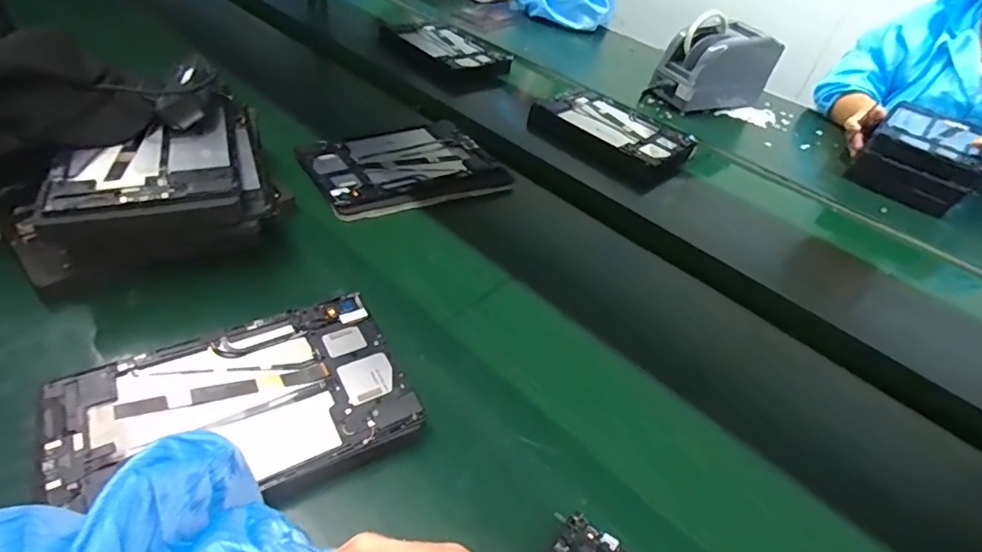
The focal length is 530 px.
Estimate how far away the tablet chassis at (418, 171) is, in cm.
73.5
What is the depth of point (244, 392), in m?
0.400
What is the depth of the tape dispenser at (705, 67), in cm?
103.2
